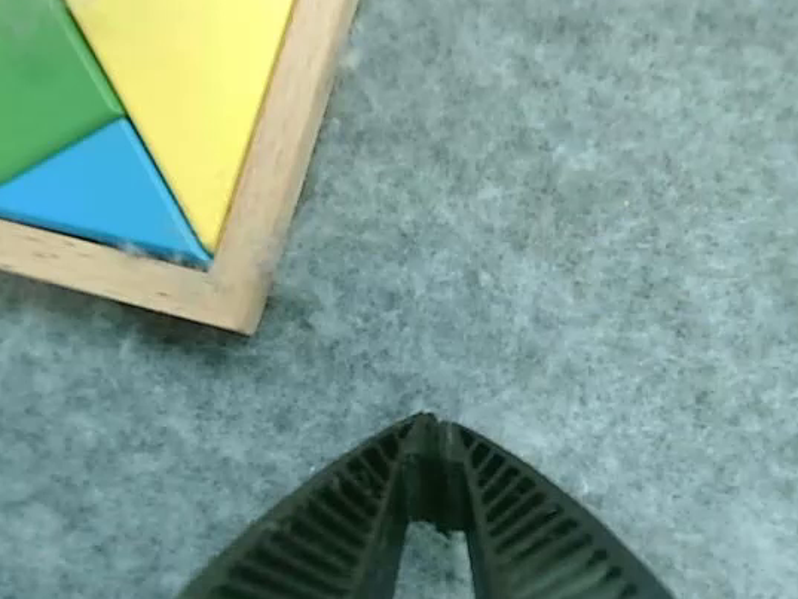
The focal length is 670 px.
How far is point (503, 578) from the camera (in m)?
0.086
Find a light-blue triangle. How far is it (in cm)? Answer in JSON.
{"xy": [101, 192], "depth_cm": 12.9}
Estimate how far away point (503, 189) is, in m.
0.142
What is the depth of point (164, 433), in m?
0.131
